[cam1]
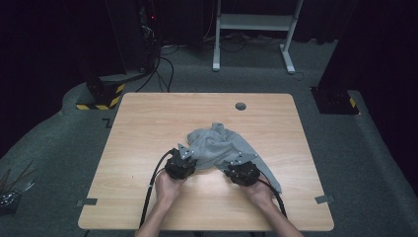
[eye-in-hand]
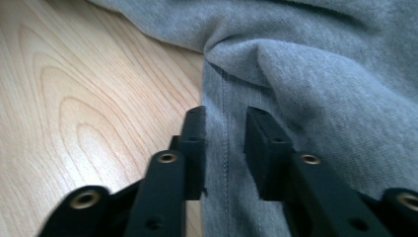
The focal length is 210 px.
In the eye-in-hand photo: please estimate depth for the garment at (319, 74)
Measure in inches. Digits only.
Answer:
3.3
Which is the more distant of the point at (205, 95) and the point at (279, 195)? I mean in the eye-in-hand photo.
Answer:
point at (205, 95)
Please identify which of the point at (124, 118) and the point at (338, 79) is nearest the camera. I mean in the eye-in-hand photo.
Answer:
point at (338, 79)
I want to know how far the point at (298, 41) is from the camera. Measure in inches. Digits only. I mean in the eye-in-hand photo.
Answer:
3.6
